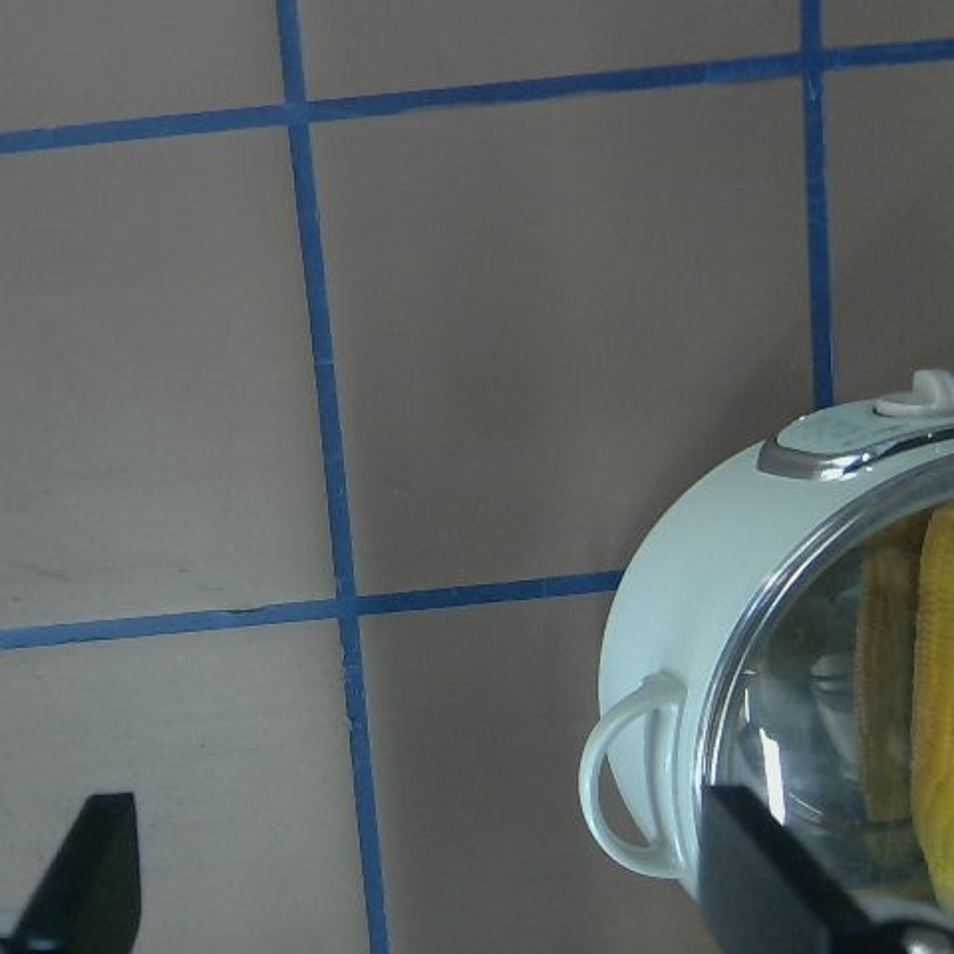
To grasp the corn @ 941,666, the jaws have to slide right.
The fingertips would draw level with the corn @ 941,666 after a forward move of 8.5 in.
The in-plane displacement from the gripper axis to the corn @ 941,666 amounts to 9.3 in right and 1.7 in down.
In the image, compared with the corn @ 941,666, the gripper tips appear lower.
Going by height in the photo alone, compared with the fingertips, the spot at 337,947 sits lower.
